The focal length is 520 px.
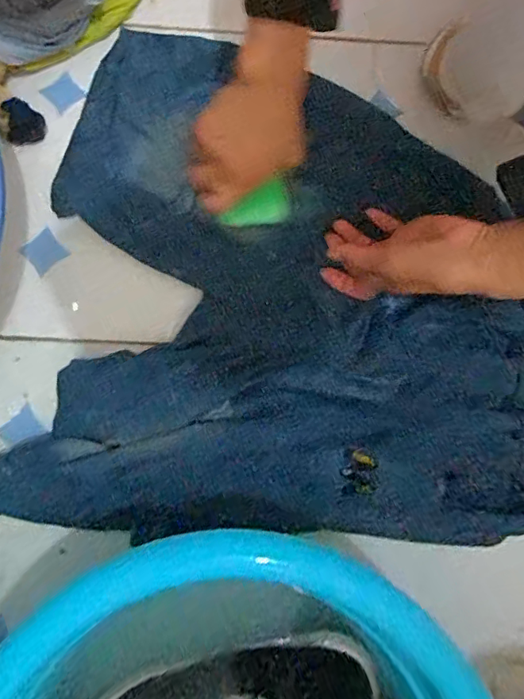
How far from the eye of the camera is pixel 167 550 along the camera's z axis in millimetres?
347

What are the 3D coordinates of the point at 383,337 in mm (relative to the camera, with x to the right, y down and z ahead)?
(102, -16, 457)

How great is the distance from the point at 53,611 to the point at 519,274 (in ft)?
1.143

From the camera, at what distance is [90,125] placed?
42.2cm

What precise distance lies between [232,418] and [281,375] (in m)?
0.053

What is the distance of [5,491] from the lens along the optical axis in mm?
409

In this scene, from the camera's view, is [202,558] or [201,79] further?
[201,79]

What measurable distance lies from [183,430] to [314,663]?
7.38 inches

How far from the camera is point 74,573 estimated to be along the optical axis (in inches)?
17.40

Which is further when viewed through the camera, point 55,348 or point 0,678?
point 55,348

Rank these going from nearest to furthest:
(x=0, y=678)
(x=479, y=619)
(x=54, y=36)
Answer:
1. (x=0, y=678)
2. (x=54, y=36)
3. (x=479, y=619)

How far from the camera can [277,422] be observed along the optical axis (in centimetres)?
44.2

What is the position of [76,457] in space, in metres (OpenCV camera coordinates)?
(-0.140, 0.074, 0.410)

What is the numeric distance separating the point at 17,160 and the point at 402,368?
0.380 metres

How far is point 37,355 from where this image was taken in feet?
1.425

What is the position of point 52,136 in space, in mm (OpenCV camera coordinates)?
(-193, -194, 427)

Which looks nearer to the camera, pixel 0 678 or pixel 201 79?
pixel 0 678

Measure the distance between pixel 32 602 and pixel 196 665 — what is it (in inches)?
5.11

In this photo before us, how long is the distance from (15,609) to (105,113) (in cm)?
39.9

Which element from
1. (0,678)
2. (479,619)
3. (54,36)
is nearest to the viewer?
(0,678)

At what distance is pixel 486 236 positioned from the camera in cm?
34.3

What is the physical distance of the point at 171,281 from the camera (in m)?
0.444

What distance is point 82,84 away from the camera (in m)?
0.430
